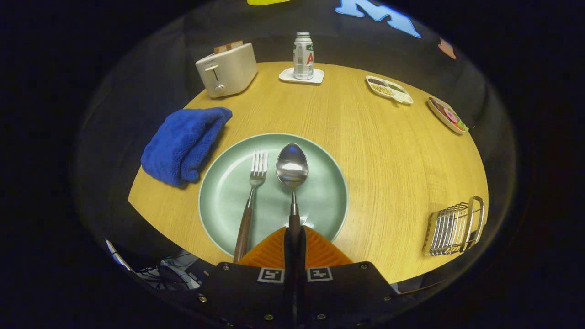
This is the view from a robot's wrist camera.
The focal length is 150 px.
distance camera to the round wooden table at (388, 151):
0.247 meters
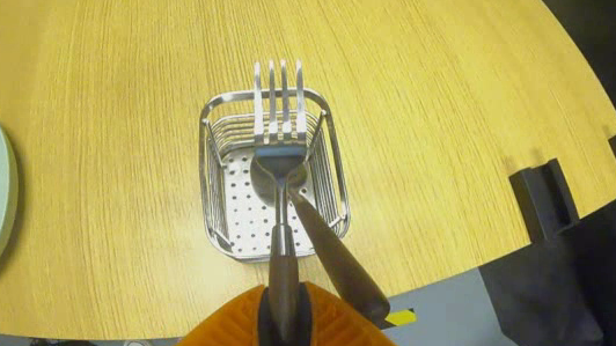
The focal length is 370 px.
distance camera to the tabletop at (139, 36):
0.331 meters
